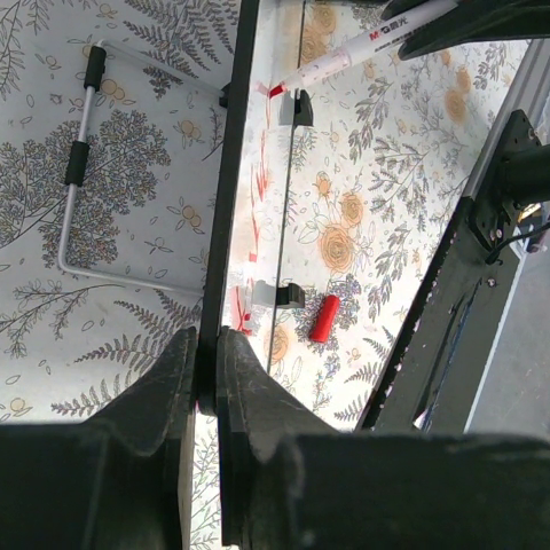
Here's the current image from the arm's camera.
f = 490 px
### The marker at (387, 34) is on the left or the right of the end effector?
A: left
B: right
B

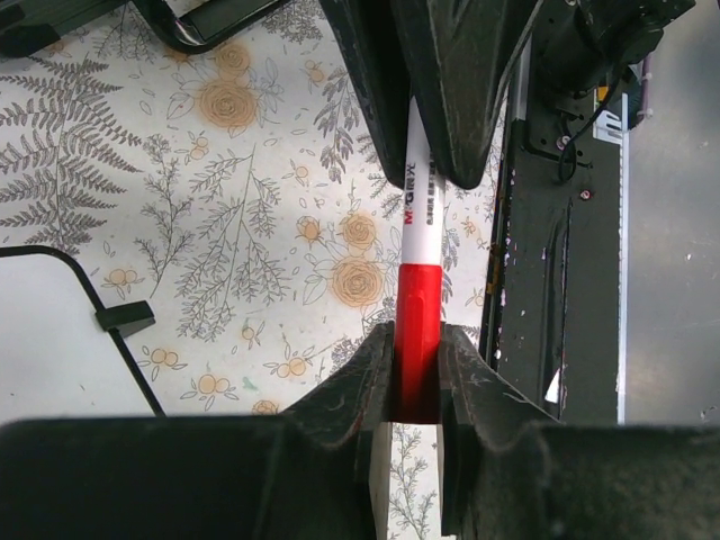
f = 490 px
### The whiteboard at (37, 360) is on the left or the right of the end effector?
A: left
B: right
A

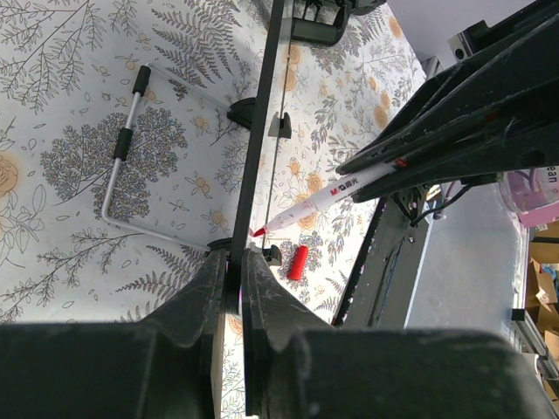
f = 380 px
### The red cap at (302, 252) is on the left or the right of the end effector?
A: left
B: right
B

